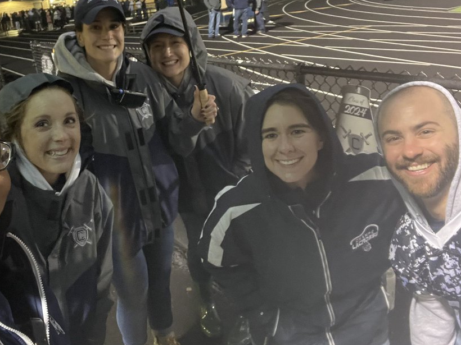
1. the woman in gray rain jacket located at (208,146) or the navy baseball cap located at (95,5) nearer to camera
The navy baseball cap.
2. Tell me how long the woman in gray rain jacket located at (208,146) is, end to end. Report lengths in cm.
160 centimetres.
